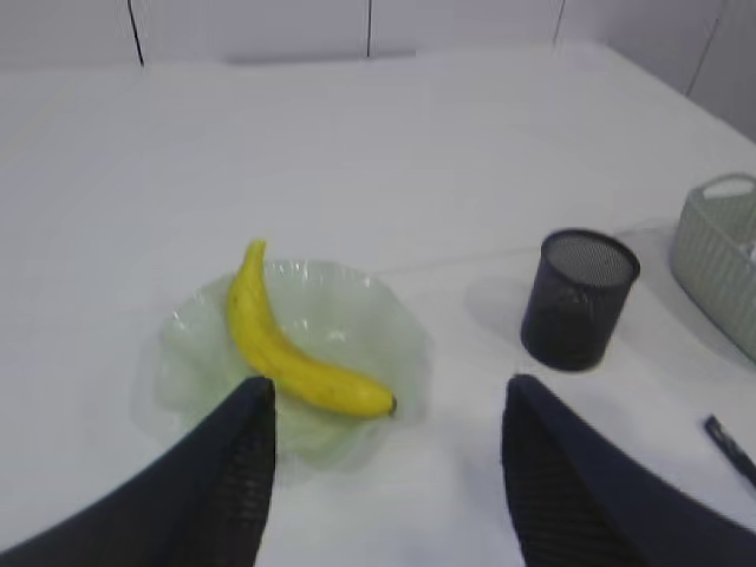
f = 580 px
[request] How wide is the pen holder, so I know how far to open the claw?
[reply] about 7.7 centimeters
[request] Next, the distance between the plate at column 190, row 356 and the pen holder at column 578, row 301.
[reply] about 32.8 centimeters
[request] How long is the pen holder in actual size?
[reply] about 13.0 centimeters
